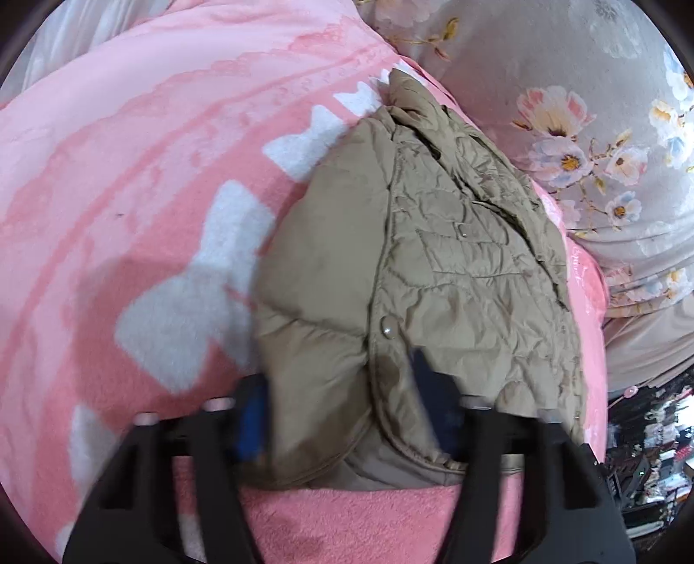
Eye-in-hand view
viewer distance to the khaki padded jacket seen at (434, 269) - 16.4 centimetres
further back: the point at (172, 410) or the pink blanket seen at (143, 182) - the pink blanket seen at (143, 182)
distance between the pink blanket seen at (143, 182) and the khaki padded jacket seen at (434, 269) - 18.7 centimetres
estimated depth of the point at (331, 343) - 12.0 centimetres
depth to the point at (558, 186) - 60.5 centimetres
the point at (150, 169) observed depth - 11.8 centimetres
